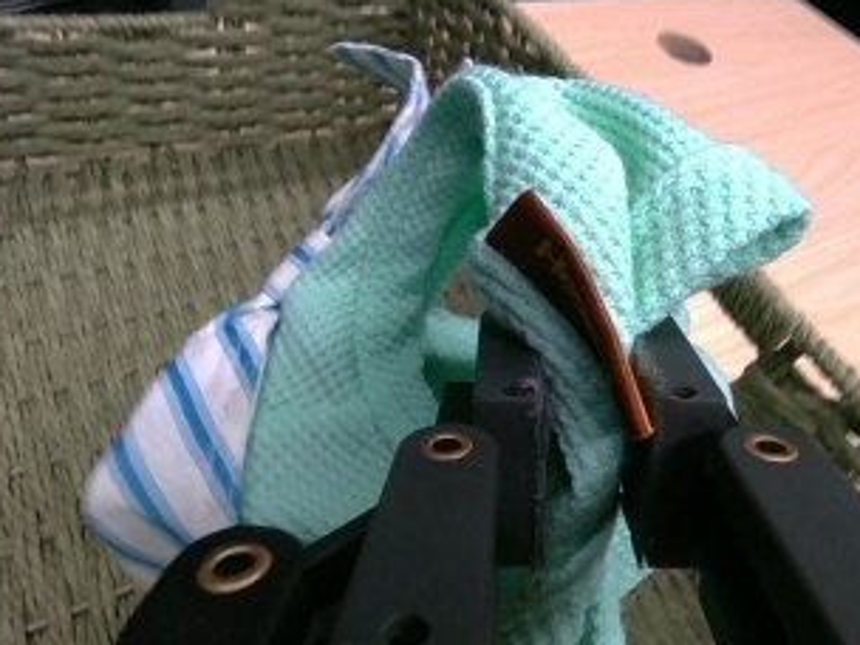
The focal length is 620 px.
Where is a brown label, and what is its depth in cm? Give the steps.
Position in the image: (527, 236)
Edge pixels: (508, 211), (638, 390)
Size in the image = √((638 - 508)² + (390 - 211)²) = 221 px
Actual size ≈ 3.1 cm
Depth = focal length · actual size / size in the image = 620 · 3.1 / 221 = 8.7 cm
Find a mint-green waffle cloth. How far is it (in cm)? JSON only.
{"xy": [677, 213], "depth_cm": 9.5}
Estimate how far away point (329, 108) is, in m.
0.311
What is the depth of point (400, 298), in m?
0.137
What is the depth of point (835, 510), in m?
0.060
